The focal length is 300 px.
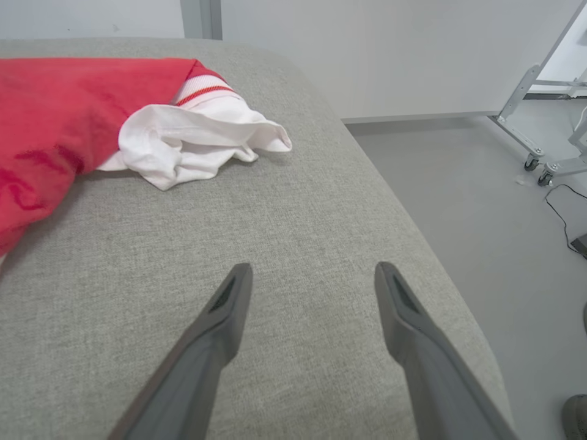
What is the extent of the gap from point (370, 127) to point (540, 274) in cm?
68.1

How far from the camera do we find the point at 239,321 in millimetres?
89

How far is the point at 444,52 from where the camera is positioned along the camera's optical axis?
86.5cm

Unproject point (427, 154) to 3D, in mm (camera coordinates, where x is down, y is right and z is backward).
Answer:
(-221, 454, -1006)

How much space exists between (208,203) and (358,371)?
0.13m

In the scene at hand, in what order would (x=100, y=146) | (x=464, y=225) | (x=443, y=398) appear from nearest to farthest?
(x=443, y=398)
(x=100, y=146)
(x=464, y=225)

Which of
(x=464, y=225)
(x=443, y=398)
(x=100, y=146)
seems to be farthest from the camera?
(x=464, y=225)

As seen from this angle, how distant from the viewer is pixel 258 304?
0.16 metres

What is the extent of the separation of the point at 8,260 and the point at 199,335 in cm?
14.0

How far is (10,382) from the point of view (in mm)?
124

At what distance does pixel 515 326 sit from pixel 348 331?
67.8 cm

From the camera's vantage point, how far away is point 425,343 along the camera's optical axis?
0.236 feet

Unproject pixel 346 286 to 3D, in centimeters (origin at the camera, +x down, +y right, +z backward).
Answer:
(4.0, 3.2, -18.1)

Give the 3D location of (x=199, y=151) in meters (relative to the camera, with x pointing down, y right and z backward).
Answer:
(-0.047, -0.064, -0.208)

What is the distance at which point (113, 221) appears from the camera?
175 mm

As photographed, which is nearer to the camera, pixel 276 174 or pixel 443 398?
pixel 443 398

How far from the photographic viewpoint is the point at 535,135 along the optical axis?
3.823 feet

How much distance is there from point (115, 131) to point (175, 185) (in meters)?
0.05

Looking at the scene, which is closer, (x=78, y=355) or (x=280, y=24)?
(x=78, y=355)

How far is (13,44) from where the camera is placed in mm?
301

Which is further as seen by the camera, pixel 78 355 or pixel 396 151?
pixel 396 151

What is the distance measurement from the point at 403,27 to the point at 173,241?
2.779ft

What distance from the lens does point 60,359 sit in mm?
131
